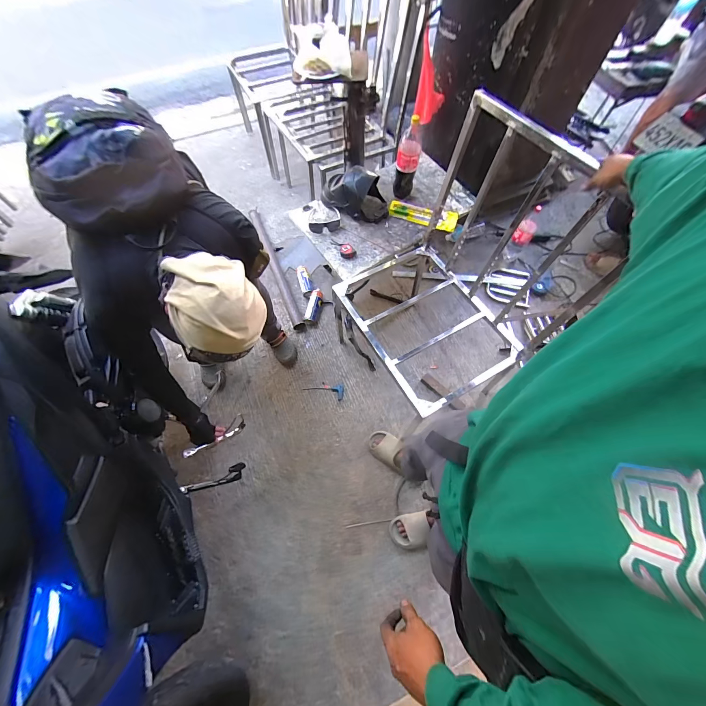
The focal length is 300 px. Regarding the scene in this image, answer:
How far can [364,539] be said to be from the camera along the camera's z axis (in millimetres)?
1280

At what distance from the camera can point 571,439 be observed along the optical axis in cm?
24.6

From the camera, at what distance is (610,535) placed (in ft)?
0.63

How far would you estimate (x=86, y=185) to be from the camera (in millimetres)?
595

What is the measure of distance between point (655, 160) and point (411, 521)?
4.170 feet

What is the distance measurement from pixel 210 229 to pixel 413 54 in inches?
69.66

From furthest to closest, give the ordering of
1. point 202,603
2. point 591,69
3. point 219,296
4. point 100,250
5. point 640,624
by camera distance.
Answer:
1. point 591,69
2. point 202,603
3. point 100,250
4. point 219,296
5. point 640,624

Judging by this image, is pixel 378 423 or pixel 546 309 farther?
pixel 546 309

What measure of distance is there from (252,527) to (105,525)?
594 millimetres

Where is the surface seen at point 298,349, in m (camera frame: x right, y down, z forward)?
(-0.306, -0.017, 1.677)

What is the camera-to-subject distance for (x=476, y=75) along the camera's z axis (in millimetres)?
1390

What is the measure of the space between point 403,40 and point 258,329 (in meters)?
1.95

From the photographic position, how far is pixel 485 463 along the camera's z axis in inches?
15.15

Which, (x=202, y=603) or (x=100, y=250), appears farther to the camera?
(x=202, y=603)

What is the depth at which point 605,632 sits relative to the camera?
0.620 ft

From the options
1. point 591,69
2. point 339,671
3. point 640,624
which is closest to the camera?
point 640,624

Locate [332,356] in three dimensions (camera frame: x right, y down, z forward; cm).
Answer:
(-11.4, 1.7, 164.9)

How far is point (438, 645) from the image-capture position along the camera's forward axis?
1.363 ft

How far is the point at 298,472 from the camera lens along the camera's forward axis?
1.39 meters

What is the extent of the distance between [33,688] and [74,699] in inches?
3.19

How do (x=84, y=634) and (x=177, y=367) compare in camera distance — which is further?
(x=177, y=367)

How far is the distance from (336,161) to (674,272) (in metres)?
1.76

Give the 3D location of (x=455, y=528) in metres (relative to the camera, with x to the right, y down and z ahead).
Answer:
(0.171, 0.293, 0.503)
